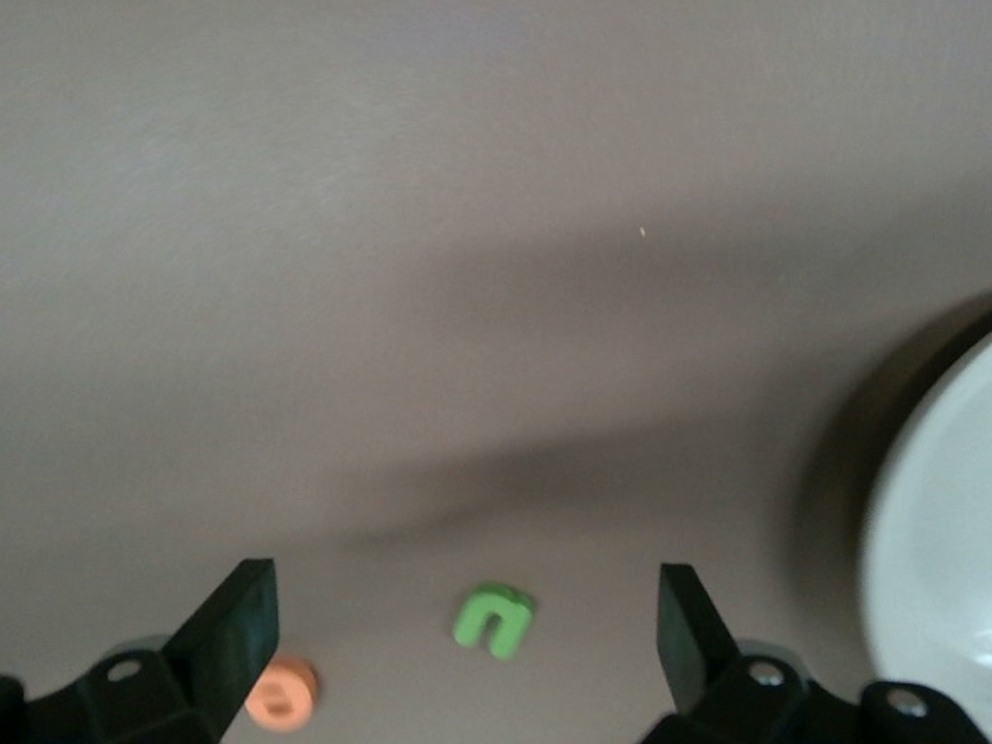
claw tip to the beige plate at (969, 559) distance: 19.2 cm
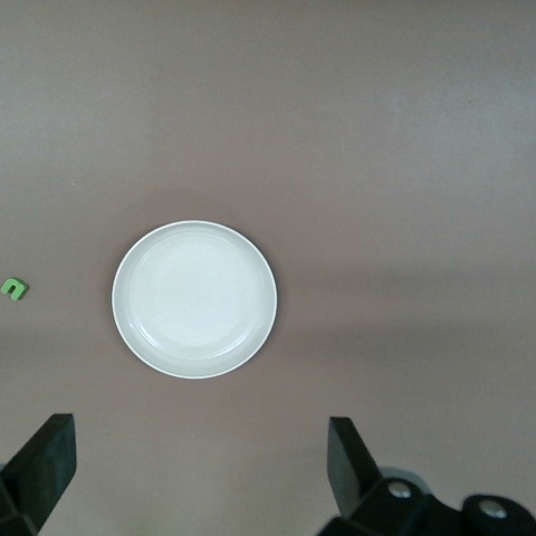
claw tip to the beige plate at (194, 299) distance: 38.0 cm
